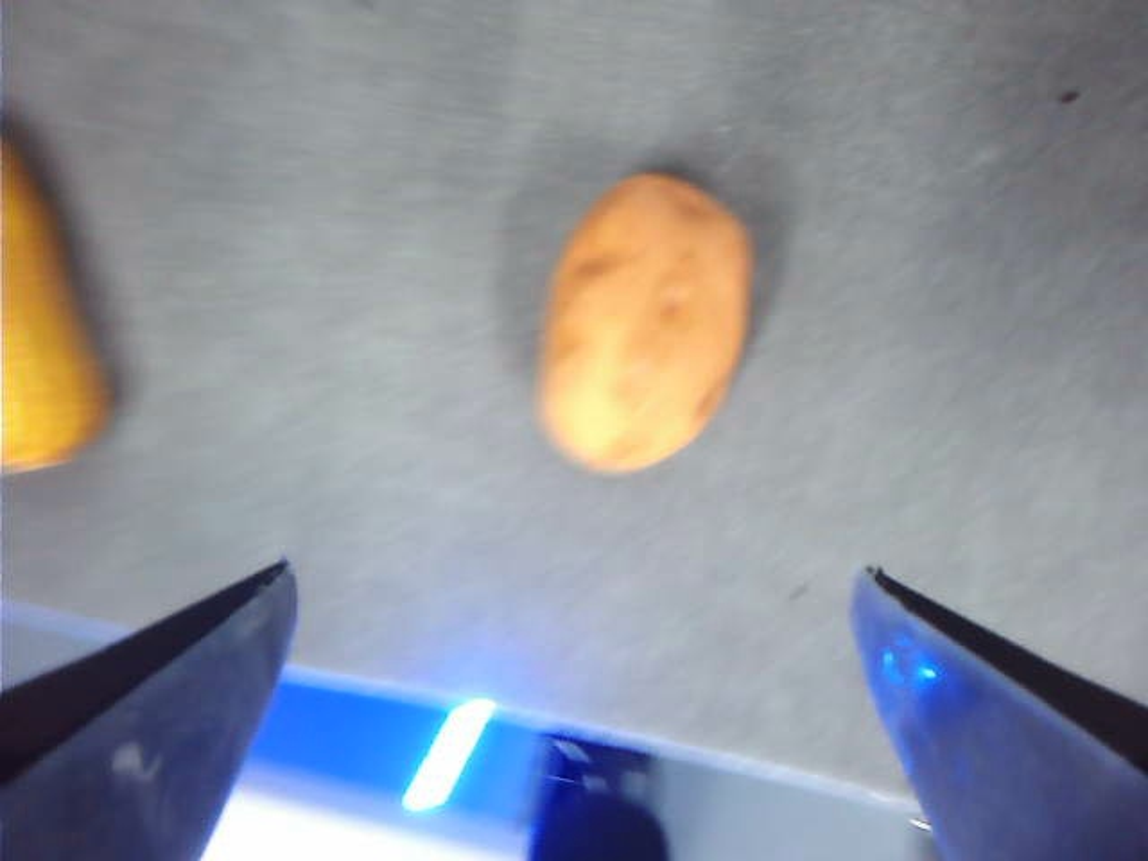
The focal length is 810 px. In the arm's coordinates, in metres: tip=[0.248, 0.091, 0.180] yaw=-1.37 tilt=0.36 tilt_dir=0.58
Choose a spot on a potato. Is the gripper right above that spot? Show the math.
Potato: pixel (644, 320)
Spot straight below the gripper: (648, 479)
Offset right in the picture ≈ 0.001 m
Offset up in the picture ≈ 0.055 m
Picture right, in the arm's axes = (cos(yaw), sin(yaw)) = (cos(-1.37), sin(-1.37)) = (0.199, -0.980)
Picture up, in the arm's axes = (-sin(yaw), cos(yaw)) = (0.980, 0.199)
Move = offset right × picture right + offset up × picture up = 0.001 × (0.199, -0.980) + 0.055 × (0.980, 0.199) = (0.054, 0.010) m
Goal = tip + move = (0.248, 0.091) + (0.054, 0.010) = (0.302, 0.101) m
Distance to move = √(0.054² + 0.010²) = 0.055 m
Lined up (within 0.02 m)? 0.055 ≥ 0.02, so no
